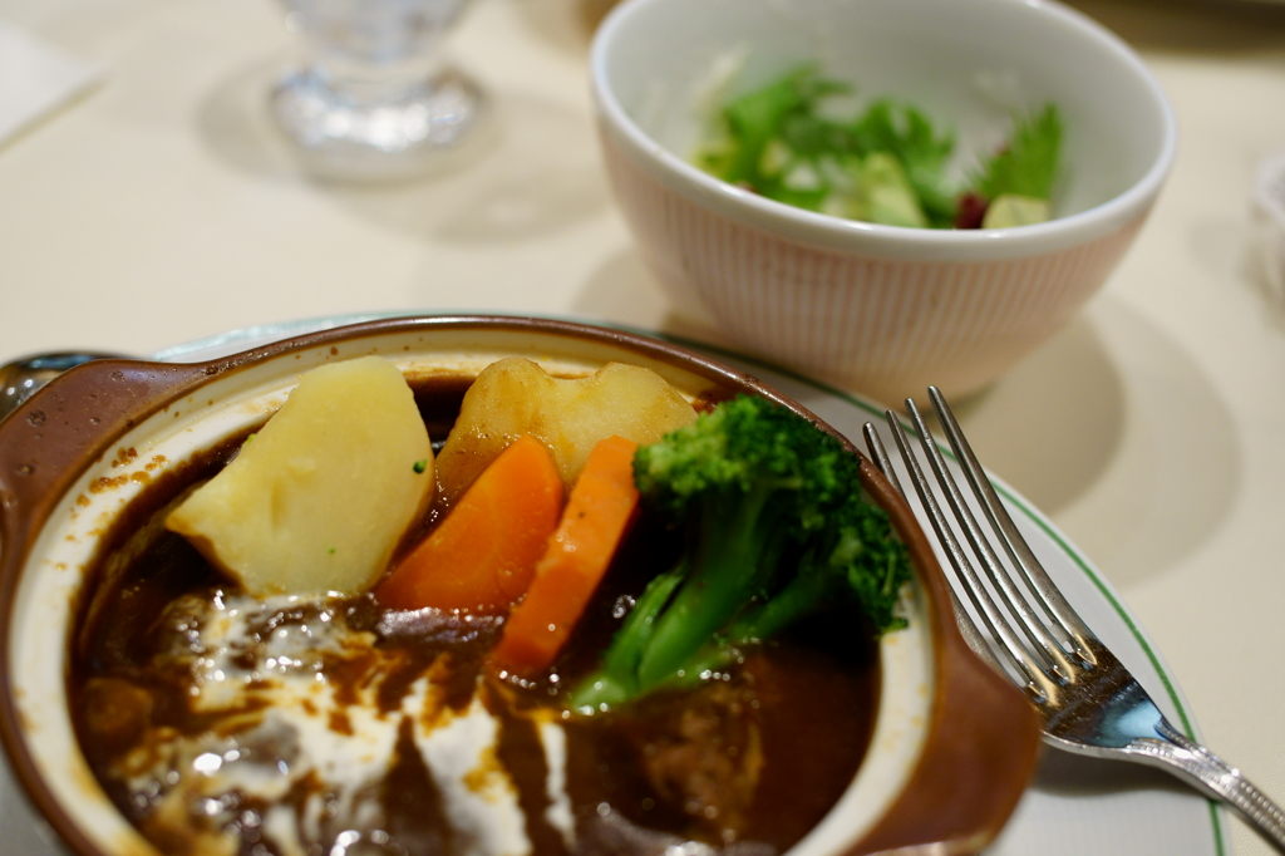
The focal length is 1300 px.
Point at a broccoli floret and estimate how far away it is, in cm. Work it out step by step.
Position in the image: (748, 545)
Endpoints: (589, 707), (843, 447)
Span in the image = √((843 - 589)² + (707 - 447)²) = 363 px
Real span ≈ 5.5 cm
Depth = focal length · real span / span in the image = 1300 · 5.5 / 363 = 19.7 cm
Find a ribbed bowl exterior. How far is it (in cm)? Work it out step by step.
Position in the image: (858, 295)
Endpoints: (643, 256), (1055, 329)
Span in the image = √((1055 - 643)² + (329 - 256)²) = 418 px
Real span ≈ 8.3 cm
Depth = focal length · real span / span in the image = 1300 · 8.3 / 418 = 25.8 cm
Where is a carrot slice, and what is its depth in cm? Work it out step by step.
Position in the image: (572, 560)
Endpoints: (516, 674), (631, 442)
Span in the image = √((631 - 516)² + (674 - 442)²) = 259 px
Real span ≈ 3.8 cm
Depth = focal length · real span / span in the image = 1300 · 3.8 / 259 = 19.1 cm
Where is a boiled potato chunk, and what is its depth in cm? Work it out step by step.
Position in the image: (318, 485)
Endpoints: (227, 572), (413, 397)
Span in the image = √((413 - 227)² + (572 - 397)²) = 255 px
Real span ≈ 3.9 cm
Depth = focal length · real span / span in the image = 1300 · 3.9 / 255 = 19.9 cm
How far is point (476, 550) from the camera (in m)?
0.199
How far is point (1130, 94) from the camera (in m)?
0.301
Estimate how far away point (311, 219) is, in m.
0.348
